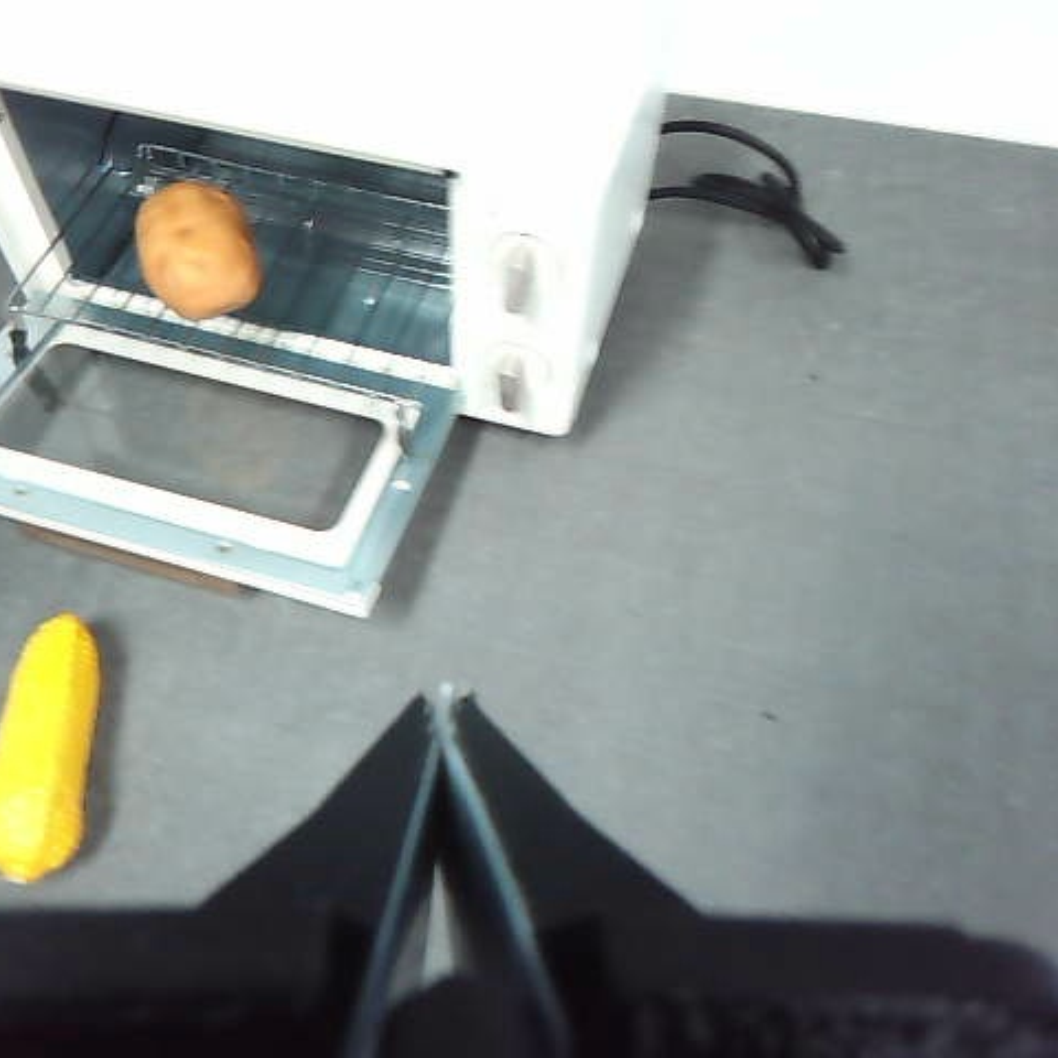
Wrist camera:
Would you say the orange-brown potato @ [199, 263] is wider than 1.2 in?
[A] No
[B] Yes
[B]
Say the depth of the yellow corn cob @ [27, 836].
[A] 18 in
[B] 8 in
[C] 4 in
[A]
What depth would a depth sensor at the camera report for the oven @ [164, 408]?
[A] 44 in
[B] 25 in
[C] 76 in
[B]
